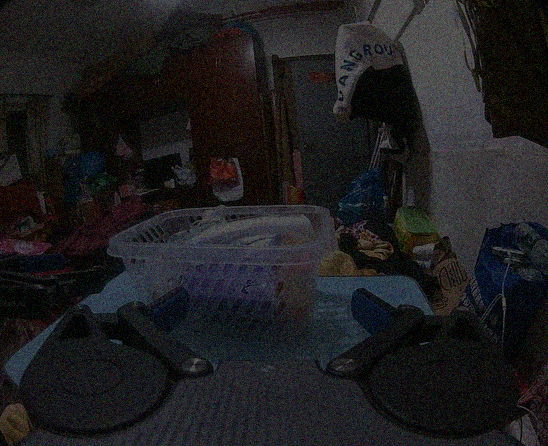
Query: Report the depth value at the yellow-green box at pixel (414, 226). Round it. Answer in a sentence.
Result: The camera is separated from the yellow-green box at pixel (414, 226) by 1.0m.
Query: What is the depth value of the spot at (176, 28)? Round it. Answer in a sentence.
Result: The spot at (176, 28) is at a depth of 2.2m.
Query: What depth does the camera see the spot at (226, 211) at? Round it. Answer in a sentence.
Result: The distance from the camera to the spot at (226, 211) comes out to 0.4m.
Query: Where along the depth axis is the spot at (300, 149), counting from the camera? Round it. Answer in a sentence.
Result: The spot at (300, 149) is at a depth of 2.7m.
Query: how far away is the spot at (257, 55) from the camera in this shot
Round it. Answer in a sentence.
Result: The z-distance from the camera to the spot at (257, 55) is 2.3m.
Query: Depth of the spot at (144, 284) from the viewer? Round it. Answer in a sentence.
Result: The range from the camera to the spot at (144, 284) is 0.3m.
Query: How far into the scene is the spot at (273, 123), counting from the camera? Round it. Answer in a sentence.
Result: The range from the camera to the spot at (273, 123) is 2.6m.
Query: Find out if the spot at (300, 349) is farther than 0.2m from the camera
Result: yes
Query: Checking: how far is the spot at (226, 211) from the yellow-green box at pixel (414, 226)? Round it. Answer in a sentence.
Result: distance from the spot at (226, 211) to the yellow-green box at pixel (414, 226) is roughly 1.0m
